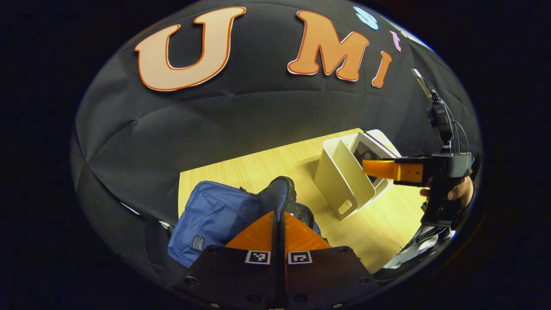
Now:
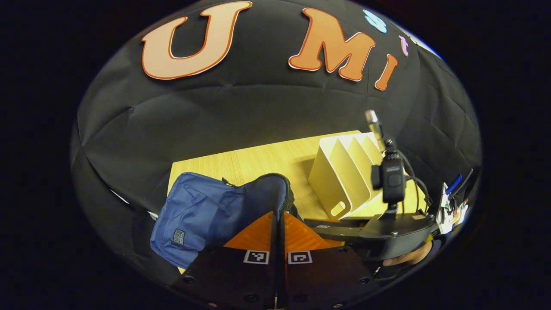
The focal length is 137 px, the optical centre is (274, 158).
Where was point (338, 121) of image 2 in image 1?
[338, 121]
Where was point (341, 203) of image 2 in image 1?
[347, 201]
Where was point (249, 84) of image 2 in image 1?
[251, 92]
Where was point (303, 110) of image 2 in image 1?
[304, 114]
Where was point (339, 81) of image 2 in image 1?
[338, 82]
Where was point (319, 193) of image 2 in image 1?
[326, 193]
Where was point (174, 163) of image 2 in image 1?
[181, 173]
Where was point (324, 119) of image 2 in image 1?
[325, 121]
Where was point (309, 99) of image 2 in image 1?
[310, 102]
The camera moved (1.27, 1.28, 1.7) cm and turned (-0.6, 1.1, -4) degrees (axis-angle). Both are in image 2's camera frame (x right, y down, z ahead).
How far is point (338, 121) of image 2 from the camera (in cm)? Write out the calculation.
In image 1: (338, 121)
Lens distortion: too large to triangulate
Depth by eye ≈ 64.6 cm
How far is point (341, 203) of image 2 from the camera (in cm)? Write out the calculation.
In image 1: (347, 201)
Lens distortion: too large to triangulate
Depth by eye ≈ 35.4 cm
